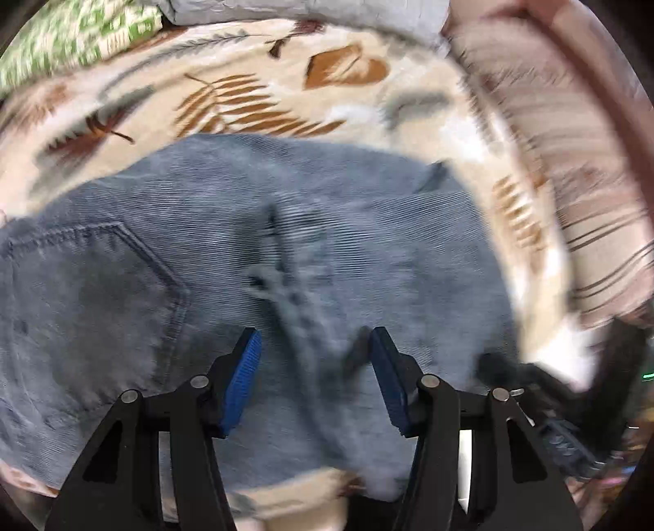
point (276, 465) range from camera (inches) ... 4.5
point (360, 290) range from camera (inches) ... 5.4
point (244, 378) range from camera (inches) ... 3.6
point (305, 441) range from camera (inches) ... 4.8
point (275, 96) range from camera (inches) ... 8.2
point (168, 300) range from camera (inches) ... 4.6
